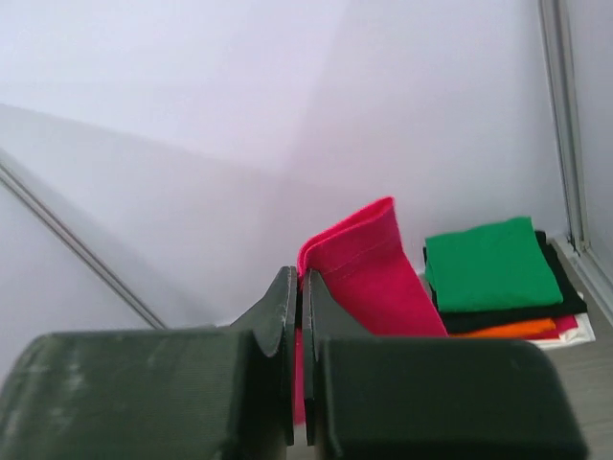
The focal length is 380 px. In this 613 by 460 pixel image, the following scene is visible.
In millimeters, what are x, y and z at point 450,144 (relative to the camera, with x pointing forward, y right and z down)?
(772, 295, -176)

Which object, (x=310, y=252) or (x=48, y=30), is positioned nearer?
(x=310, y=252)

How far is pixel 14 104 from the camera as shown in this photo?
80.6 cm

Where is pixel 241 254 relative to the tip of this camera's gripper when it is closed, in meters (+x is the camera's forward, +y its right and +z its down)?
(0.864, -0.176, 0.049)

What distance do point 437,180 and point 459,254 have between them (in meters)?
0.169

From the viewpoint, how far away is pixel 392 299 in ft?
0.542

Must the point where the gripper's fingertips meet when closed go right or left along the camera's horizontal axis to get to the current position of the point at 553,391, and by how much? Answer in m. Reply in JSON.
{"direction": "right", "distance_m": 0.024}

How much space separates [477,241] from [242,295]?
0.660 metres

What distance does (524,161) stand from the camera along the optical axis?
0.776 metres

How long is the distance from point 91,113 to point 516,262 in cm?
92.3

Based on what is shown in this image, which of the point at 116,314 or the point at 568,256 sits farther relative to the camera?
the point at 116,314

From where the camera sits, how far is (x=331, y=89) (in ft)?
2.403

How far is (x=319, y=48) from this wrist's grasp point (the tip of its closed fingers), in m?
0.645

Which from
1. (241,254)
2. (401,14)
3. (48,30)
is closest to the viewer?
(401,14)

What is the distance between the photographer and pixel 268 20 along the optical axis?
66.7 centimetres

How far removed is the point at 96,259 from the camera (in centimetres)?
107.9

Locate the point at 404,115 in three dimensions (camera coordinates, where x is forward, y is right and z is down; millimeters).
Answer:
(749, 194, -228)

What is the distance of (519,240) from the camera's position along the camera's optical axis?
0.731m

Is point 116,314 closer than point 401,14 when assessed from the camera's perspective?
No

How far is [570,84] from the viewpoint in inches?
25.77

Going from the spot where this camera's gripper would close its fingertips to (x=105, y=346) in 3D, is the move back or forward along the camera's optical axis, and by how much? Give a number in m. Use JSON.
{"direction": "back", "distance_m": 0.115}

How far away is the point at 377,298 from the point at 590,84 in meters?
0.659

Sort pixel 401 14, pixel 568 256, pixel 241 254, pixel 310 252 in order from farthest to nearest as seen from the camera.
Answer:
1. pixel 241 254
2. pixel 568 256
3. pixel 401 14
4. pixel 310 252

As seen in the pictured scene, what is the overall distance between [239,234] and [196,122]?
0.304 metres

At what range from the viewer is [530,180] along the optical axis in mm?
799

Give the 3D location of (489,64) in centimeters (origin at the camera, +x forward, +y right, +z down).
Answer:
(67.5, 33.1, -29.9)

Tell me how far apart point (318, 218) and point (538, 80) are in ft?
1.716
